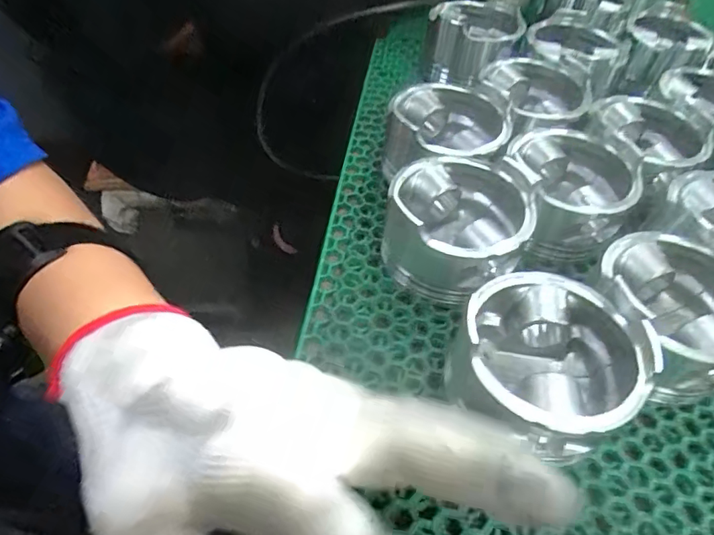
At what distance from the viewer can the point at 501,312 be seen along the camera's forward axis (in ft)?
0.814

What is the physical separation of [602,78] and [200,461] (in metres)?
0.386

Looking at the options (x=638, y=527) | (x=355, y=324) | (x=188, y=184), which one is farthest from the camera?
(x=188, y=184)

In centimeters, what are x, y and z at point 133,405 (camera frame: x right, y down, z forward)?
(-7.3, 4.5, 16.6)

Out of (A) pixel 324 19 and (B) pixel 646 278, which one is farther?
(A) pixel 324 19

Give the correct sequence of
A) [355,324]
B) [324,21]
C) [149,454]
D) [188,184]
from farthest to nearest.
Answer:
[188,184] > [324,21] > [355,324] > [149,454]

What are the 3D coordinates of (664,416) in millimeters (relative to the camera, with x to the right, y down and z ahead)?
(152, 74, 246)

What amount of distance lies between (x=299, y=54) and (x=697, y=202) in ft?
1.335

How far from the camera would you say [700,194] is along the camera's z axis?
299 millimetres

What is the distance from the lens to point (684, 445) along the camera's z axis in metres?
0.237

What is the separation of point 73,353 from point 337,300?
131 mm

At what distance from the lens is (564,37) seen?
43.1 cm

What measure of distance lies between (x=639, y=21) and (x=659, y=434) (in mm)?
393

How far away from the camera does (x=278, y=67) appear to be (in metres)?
0.549

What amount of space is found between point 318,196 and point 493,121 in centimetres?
39.9

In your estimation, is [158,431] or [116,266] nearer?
[158,431]

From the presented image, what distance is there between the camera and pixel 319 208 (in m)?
0.723

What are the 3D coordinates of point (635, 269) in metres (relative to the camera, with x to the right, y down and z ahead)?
(0.143, 0.001, 0.256)

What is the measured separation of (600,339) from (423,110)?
186 millimetres

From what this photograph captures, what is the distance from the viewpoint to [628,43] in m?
0.430

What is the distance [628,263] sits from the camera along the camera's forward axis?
25.8 cm

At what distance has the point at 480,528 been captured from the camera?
0.683 ft

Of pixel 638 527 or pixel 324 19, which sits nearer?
pixel 638 527
